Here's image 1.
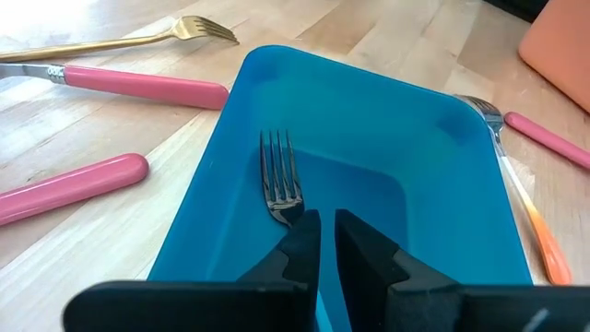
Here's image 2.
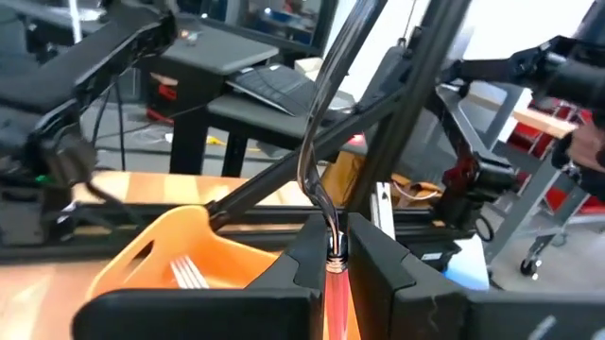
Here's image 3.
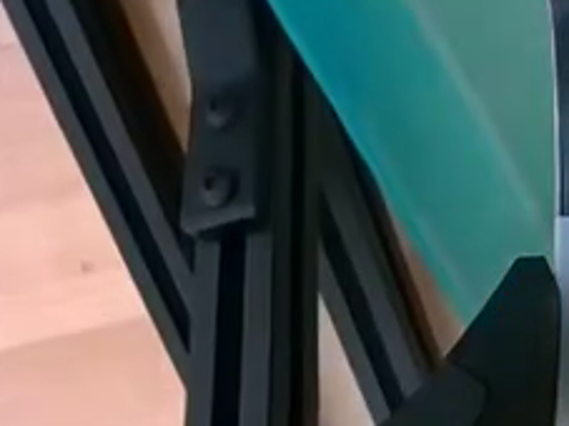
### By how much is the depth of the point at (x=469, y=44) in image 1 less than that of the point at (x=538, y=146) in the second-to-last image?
189.4 centimeters.

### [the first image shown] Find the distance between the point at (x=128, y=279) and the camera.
About 13.7 centimeters.

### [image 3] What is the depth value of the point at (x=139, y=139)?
About 23.9 centimeters.

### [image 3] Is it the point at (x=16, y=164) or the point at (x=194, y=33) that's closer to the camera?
The point at (x=194, y=33).

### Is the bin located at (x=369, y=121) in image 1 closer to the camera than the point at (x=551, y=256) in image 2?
Yes.

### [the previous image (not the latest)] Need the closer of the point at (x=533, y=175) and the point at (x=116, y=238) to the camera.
The point at (x=116, y=238).

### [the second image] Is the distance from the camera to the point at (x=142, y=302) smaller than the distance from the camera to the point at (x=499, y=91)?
Yes.

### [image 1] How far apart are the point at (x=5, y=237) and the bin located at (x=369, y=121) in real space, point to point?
About 19.3 centimeters.

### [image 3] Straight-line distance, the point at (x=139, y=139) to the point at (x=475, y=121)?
About 9.3 centimeters.

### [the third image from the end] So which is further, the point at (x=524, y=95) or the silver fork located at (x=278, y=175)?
The point at (x=524, y=95).

